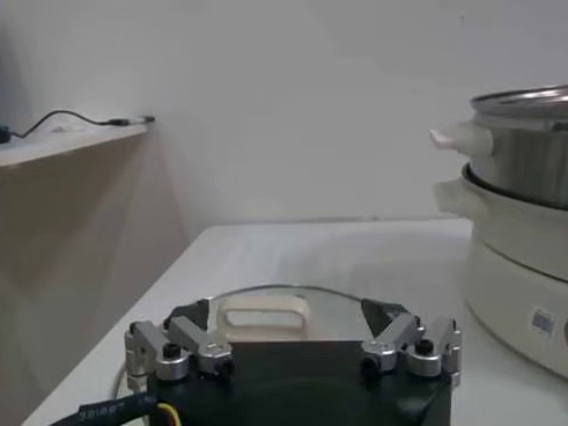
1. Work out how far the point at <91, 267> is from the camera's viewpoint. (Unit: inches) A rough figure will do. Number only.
32
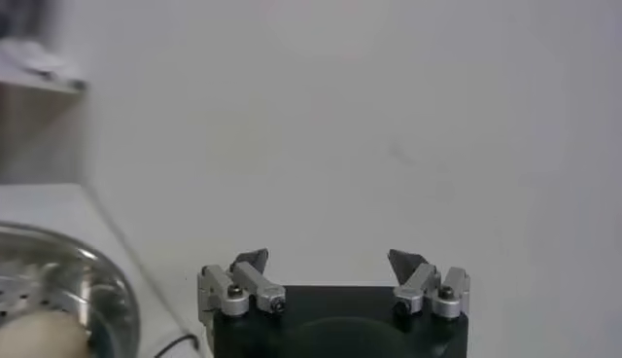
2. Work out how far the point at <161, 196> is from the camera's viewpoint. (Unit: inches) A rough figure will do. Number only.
23
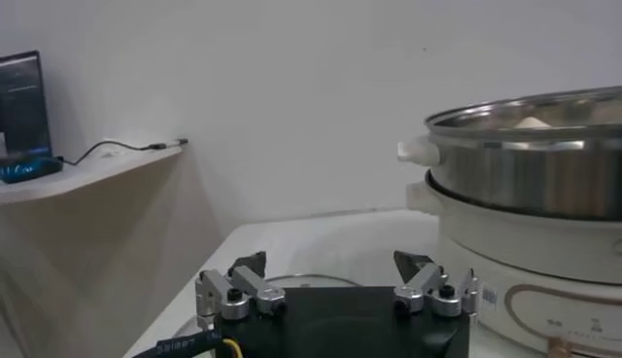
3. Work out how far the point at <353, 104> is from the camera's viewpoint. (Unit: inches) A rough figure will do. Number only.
26
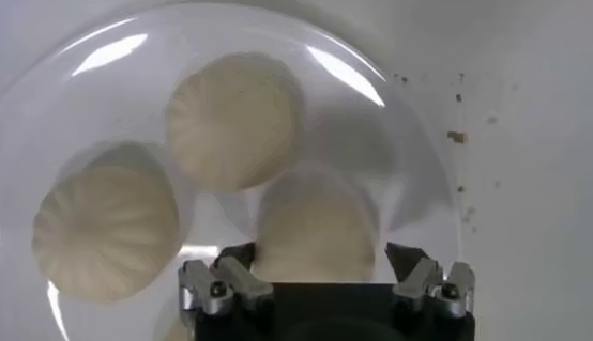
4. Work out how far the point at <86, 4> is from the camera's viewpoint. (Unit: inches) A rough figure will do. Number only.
9
